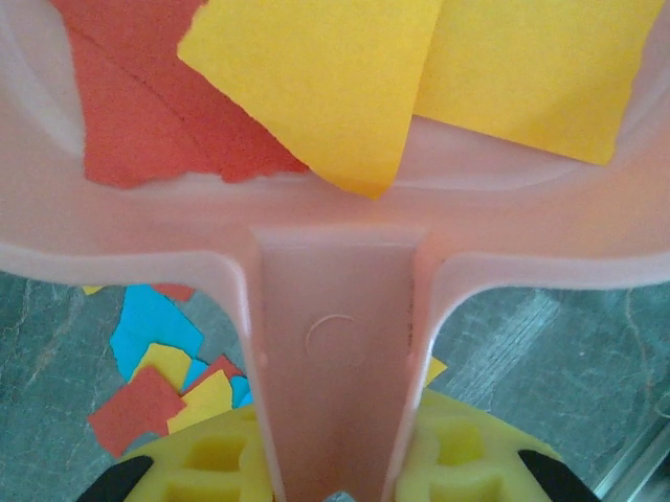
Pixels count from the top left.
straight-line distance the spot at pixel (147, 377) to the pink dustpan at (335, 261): 303 millimeters
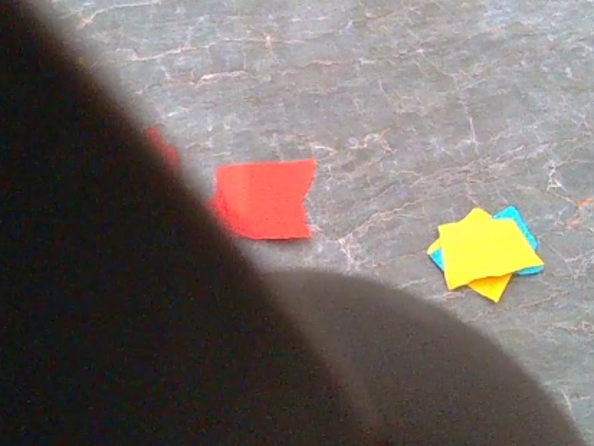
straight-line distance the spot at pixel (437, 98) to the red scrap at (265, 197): 148 millimeters
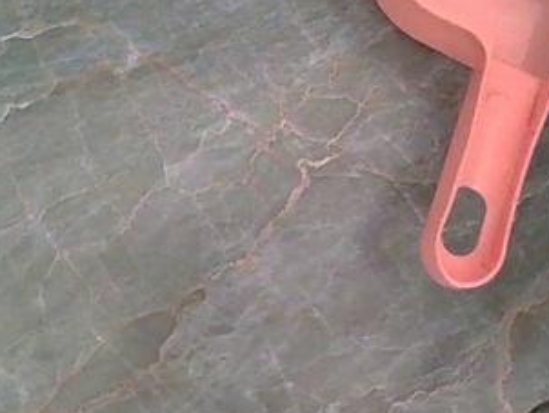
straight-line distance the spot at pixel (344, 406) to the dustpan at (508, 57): 136 millimeters
